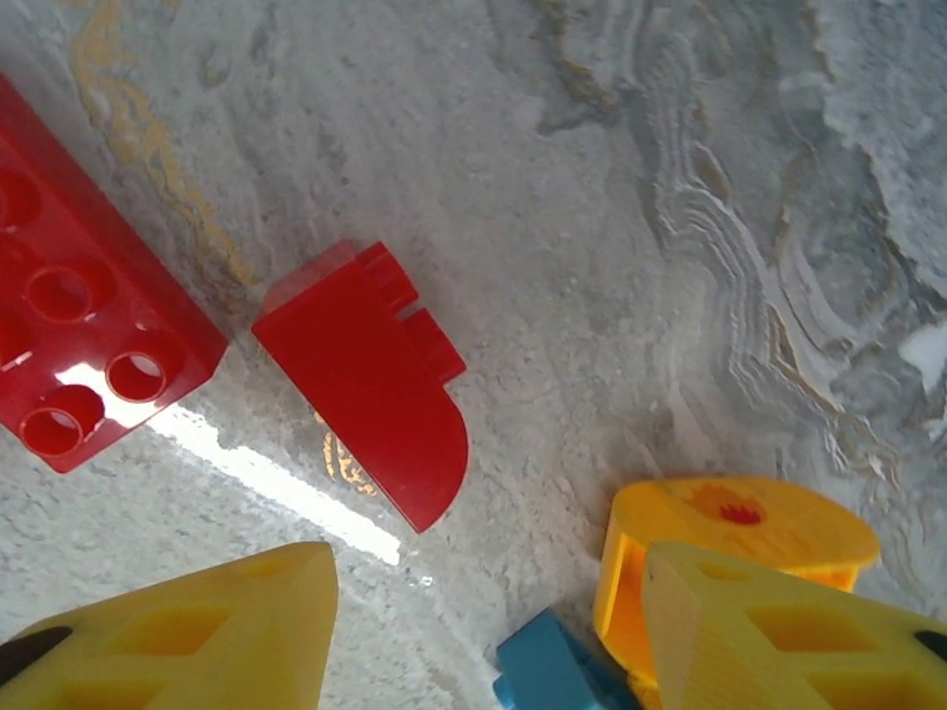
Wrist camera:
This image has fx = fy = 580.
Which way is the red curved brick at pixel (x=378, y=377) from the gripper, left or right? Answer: left
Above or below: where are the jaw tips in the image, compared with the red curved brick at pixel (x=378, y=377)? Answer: below
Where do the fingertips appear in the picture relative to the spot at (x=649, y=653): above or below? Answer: above
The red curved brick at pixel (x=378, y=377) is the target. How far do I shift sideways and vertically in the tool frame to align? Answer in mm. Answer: 18 mm left; 28 mm up
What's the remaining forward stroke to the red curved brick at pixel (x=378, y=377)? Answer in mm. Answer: ~15 mm
